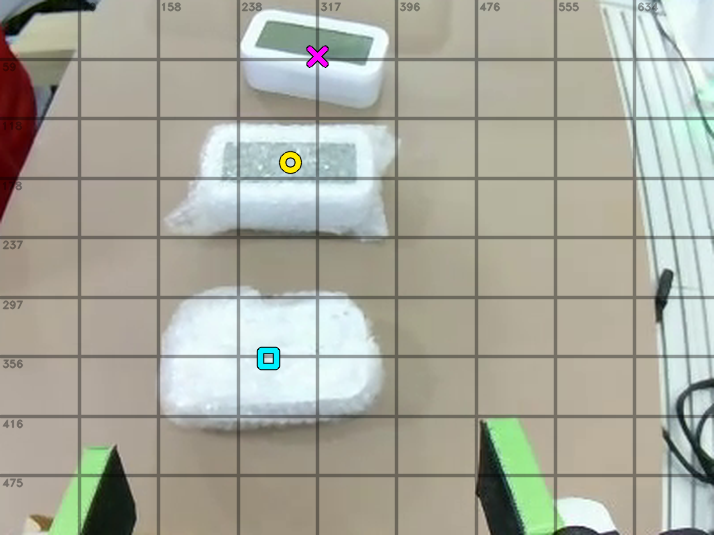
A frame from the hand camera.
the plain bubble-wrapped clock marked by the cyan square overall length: 0.152 meters
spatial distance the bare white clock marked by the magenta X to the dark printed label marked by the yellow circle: 0.134 meters
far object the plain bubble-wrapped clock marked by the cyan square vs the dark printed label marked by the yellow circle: the dark printed label
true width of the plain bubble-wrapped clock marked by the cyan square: 0.090 meters
